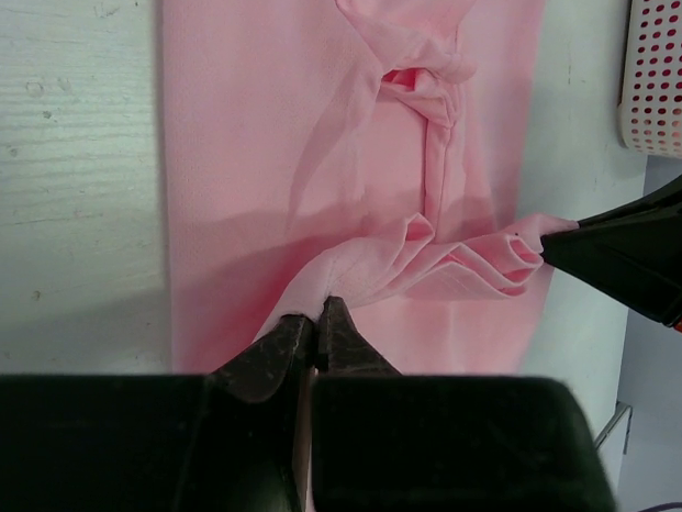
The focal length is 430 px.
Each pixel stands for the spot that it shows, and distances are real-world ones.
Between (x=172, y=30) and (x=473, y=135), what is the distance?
0.595 ft

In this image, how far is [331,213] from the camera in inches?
7.67

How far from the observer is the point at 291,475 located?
6.8 cm

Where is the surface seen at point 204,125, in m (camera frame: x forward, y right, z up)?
(0.155, -0.049, 0.047)

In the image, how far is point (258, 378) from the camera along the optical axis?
0.257ft

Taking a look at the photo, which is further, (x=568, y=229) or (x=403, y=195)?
(x=568, y=229)

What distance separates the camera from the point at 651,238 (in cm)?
24.8

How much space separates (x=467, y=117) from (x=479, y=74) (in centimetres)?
3.3

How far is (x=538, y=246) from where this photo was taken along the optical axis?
0.886ft

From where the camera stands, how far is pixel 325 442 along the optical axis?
3.2 cm

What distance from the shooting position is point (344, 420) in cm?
3.2

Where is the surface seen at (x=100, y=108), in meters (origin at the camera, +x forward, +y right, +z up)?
(0.132, -0.075, 0.046)

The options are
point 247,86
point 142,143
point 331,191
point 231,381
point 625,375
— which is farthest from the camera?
point 625,375

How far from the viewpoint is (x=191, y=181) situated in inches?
6.08

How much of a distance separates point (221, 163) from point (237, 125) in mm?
16

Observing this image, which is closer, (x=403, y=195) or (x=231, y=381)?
(x=231, y=381)

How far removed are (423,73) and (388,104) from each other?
25mm

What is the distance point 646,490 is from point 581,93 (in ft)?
2.291

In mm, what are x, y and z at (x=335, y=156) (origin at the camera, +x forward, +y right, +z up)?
(189, -2, 43)

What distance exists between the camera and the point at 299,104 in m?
0.179

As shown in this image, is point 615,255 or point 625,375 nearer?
point 615,255

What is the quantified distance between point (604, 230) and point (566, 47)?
177mm

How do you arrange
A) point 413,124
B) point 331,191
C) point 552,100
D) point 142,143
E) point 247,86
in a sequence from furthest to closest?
1. point 552,100
2. point 413,124
3. point 331,191
4. point 247,86
5. point 142,143
